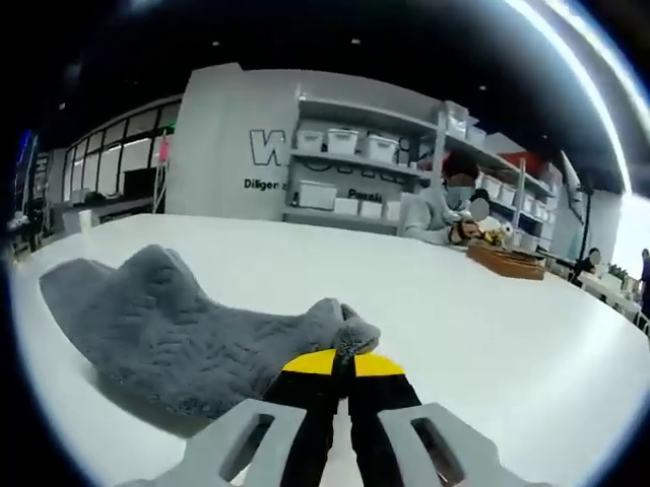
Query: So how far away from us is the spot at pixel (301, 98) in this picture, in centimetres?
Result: Looks like 161.0 centimetres.
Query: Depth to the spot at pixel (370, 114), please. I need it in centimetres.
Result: Around 181.9 centimetres.
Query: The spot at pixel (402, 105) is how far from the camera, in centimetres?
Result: I'd estimate 223.7 centimetres.
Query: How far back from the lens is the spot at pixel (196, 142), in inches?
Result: I'd estimate 78.8 inches.
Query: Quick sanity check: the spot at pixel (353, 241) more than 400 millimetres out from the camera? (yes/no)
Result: Yes
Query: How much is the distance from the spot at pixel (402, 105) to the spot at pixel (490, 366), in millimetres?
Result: About 3004 millimetres.
